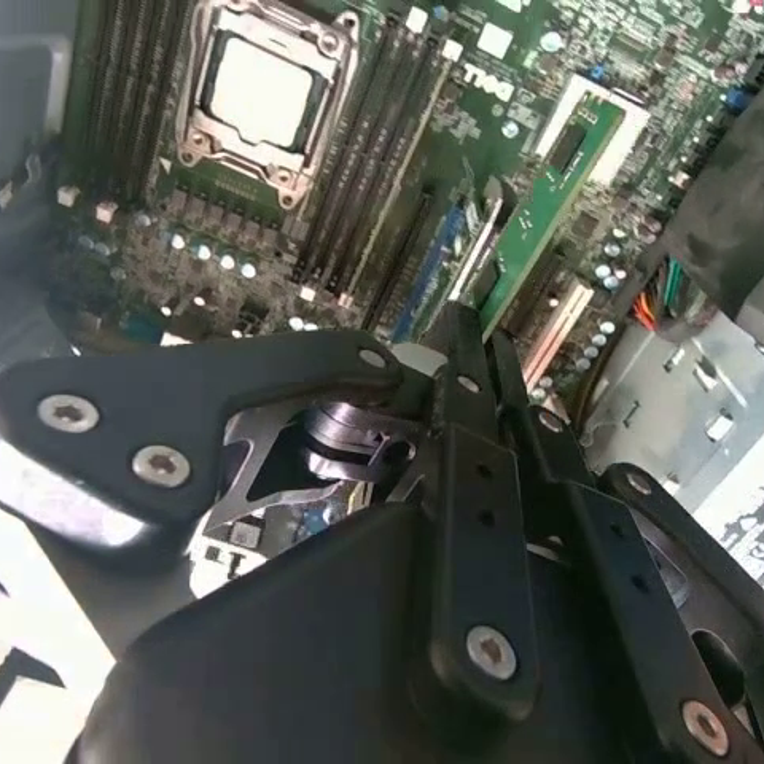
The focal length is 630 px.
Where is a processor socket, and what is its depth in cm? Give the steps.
Position in the image: (266, 88)
Edge pixels: (185, 87), (340, 113)
Apparent size = sqrt((340 - 185)**2 + (113 - 87)**2) = 157 px
Physical size ~ 7.7 cm
Depth = focal length * physical size / apparent size = 630 * 7.7 / 157 = 30.9 cm
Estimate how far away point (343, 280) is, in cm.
35.9
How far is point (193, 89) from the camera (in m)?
0.311
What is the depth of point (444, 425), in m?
0.104
